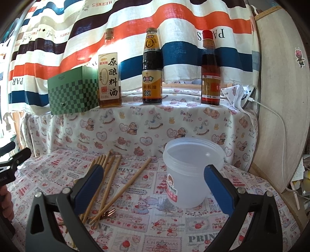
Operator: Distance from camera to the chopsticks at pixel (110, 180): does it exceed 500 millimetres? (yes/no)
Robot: No
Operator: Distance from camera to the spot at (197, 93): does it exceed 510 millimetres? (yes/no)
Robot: No
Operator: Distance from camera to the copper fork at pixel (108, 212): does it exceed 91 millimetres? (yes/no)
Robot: Yes
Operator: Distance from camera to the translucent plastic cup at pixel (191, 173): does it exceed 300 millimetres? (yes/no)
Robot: No
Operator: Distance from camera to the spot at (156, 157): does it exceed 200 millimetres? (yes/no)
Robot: Yes
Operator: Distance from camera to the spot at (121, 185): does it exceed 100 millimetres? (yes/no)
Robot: Yes
